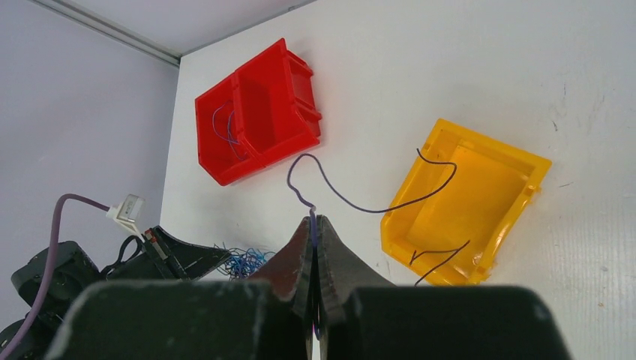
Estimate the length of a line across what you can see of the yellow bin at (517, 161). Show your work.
Physical size ≈ 18.2 cm
Edge pixels: (421, 275), (496, 140)
Size in the image = √((496 − 421)² + (275 − 140)²) = 154 px
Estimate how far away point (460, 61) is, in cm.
43.9
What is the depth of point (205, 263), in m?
0.494
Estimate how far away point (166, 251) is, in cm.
46.2
